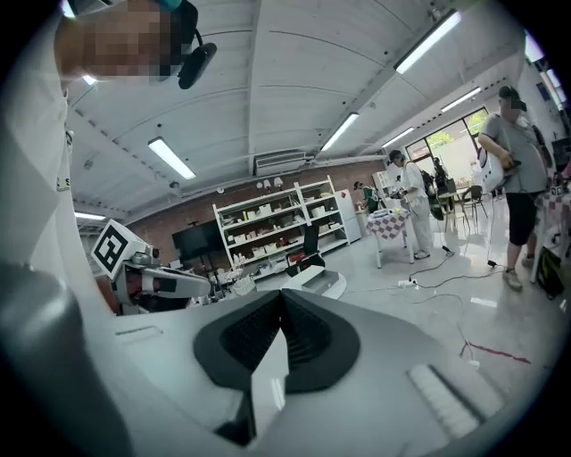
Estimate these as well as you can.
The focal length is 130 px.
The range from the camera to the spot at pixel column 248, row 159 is three hundred ten centimetres.
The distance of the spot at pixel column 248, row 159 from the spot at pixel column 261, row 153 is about fifty-seven centimetres.
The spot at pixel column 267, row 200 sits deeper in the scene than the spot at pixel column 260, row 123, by one hundred thirty-three centimetres.
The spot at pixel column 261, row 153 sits two hundred seventy centimetres from the camera.
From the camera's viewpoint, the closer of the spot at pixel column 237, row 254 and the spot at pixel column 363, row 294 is the spot at pixel column 363, row 294.
